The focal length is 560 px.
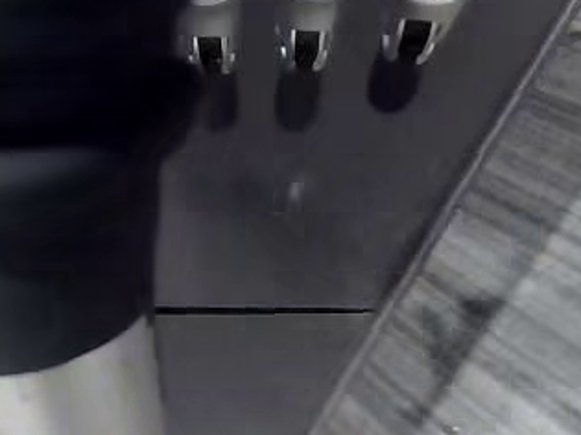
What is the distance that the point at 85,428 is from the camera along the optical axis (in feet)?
0.214

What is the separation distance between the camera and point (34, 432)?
0.204 feet

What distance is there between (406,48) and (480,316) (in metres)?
0.589

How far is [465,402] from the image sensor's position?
0.690 meters

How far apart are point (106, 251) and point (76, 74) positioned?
19 mm

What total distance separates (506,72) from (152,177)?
37.4cm

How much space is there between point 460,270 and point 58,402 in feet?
2.343

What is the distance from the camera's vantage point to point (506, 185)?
0.721 meters

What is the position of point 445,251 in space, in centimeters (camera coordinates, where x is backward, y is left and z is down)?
(-75.1, -20.1, 4.6)

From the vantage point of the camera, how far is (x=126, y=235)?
2.40 inches

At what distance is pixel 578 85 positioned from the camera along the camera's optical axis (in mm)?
695

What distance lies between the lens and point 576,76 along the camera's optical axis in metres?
0.697

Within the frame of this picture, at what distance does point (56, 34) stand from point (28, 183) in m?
0.014

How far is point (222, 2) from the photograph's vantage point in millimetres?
149

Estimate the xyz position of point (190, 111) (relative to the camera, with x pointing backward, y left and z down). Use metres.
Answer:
(-0.070, 0.013, -0.013)

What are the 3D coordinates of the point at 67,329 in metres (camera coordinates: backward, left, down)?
(-0.059, 0.025, 0.012)

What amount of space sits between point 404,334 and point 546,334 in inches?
7.01

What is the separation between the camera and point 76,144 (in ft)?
0.173
